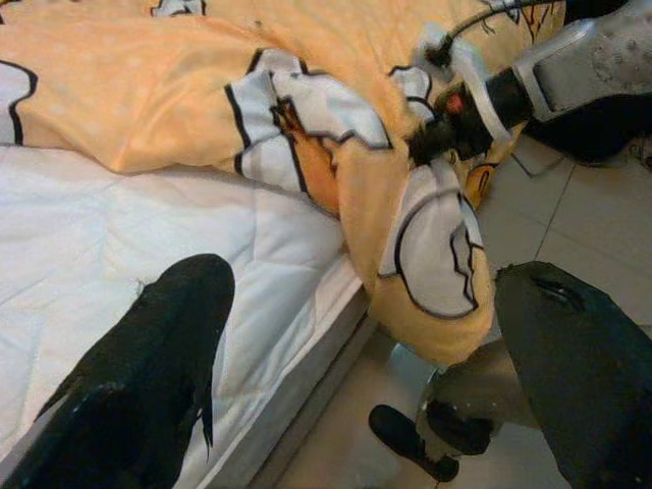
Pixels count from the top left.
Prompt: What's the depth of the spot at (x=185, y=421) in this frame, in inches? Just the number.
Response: 2.9

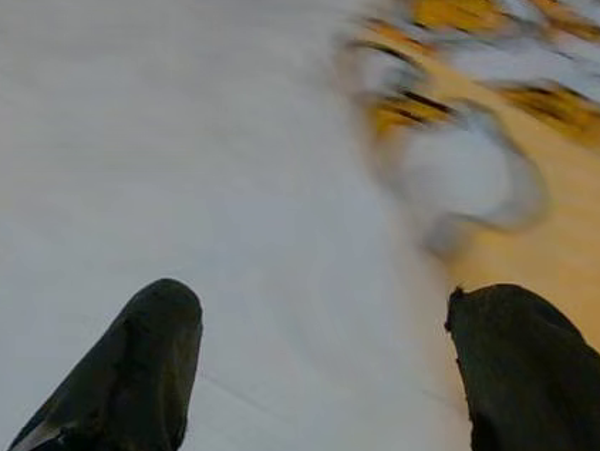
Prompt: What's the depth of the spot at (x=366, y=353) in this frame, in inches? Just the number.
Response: 11.5

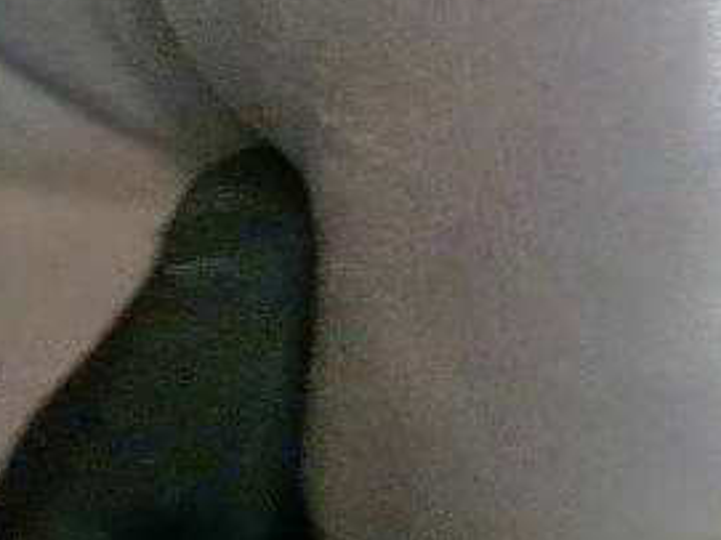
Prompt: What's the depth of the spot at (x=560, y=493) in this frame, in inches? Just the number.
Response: 2.7

